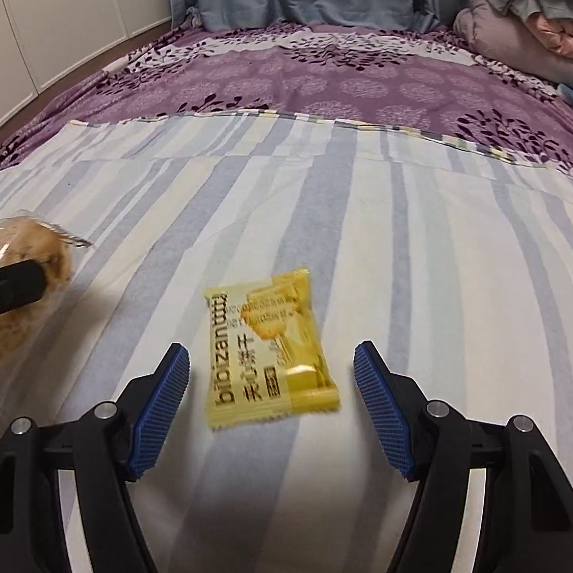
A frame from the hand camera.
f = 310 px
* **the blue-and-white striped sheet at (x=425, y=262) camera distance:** 16.6 cm
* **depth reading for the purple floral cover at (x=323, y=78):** 54.4 cm
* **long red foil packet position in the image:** Not in this picture
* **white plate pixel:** Can't see any white plate
